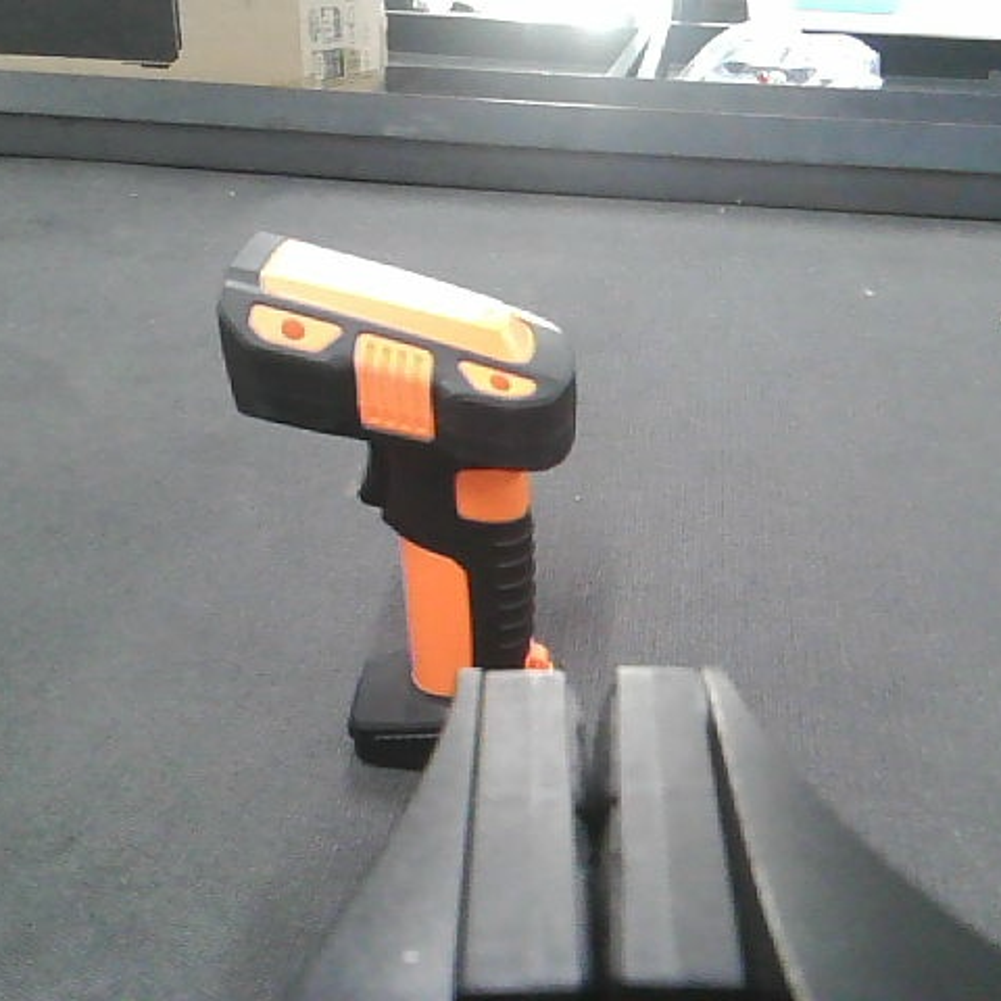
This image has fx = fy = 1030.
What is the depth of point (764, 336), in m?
0.692
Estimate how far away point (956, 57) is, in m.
1.763
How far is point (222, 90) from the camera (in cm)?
91.5
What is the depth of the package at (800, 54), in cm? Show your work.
Real size ~ 26.4 cm
Edges: (703, 49), (878, 59)
Apparent size = sqrt((878 - 703)**2 + (59 - 49)**2) = 175 px
Depth = focal length * real size / apparent size = 1030 * 26.4 / 175 = 155.4 cm
